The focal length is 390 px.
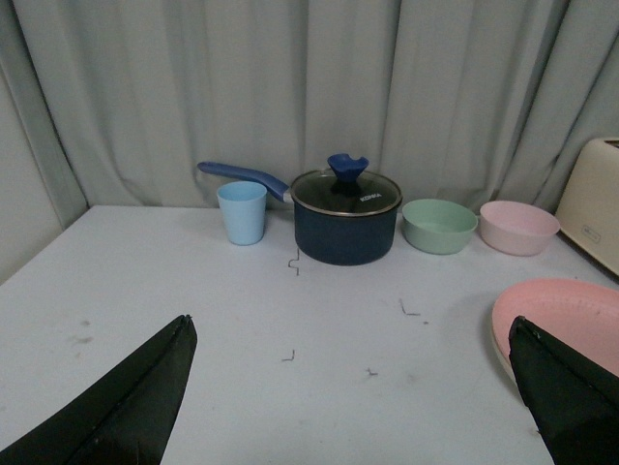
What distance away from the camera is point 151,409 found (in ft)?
0.261

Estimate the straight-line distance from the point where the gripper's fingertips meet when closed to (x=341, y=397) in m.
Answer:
0.317

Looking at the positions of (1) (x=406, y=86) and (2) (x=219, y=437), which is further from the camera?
(1) (x=406, y=86)

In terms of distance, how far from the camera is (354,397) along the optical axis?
0.386m

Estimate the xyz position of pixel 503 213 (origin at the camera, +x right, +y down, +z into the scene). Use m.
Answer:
(0.343, -0.043, 0.679)

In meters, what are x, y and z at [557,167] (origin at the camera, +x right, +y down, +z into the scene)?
(0.419, -0.120, 0.647)

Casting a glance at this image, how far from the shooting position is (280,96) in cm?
58.7

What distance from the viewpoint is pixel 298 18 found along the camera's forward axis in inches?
20.92

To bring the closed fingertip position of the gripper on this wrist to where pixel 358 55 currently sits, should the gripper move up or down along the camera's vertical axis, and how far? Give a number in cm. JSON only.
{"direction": "up", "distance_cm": 28.0}

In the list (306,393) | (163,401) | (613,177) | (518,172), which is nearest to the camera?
(163,401)

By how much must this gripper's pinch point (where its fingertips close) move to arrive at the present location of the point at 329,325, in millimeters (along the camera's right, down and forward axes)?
(15, 86, 372)

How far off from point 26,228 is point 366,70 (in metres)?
0.564

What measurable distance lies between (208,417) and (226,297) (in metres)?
0.177

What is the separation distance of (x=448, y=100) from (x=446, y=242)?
0.214 meters

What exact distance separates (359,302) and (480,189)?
33.7 centimetres

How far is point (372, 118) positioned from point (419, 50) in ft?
0.370

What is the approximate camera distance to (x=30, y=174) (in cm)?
58.3

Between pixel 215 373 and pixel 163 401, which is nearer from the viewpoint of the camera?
pixel 163 401

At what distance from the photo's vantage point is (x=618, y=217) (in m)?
0.543

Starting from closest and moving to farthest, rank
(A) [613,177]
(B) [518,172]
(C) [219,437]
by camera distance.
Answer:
(C) [219,437] → (A) [613,177] → (B) [518,172]

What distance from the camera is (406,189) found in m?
0.669

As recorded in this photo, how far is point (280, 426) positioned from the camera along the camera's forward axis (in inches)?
14.10

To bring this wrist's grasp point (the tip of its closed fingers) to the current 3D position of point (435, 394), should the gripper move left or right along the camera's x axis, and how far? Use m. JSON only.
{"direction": "right", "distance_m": 0.120}

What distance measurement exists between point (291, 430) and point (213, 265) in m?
0.291

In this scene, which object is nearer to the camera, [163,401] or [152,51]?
[163,401]

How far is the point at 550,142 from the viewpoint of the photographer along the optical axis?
0.623m

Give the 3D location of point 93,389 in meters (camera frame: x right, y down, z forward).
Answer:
(-0.041, 0.029, 0.072)
